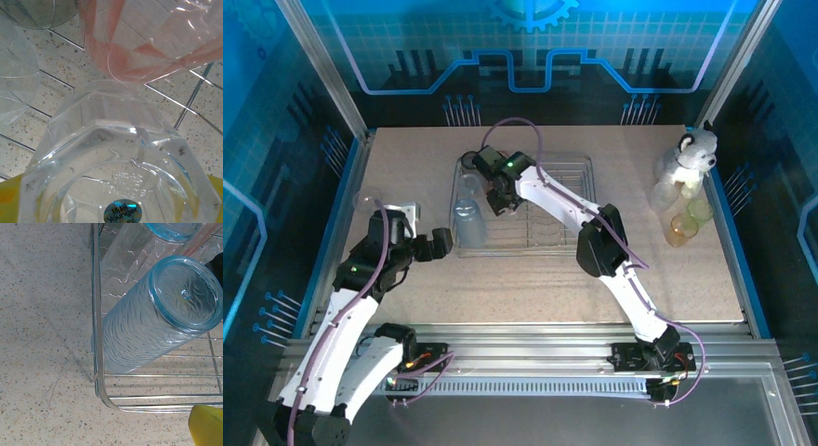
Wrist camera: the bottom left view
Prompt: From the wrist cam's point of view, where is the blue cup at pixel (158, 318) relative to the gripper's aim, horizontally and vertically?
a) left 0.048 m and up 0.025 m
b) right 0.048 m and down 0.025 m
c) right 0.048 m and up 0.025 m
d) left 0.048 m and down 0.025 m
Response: c)

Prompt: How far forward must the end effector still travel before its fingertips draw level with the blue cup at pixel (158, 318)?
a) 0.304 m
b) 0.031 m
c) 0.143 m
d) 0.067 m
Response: d)

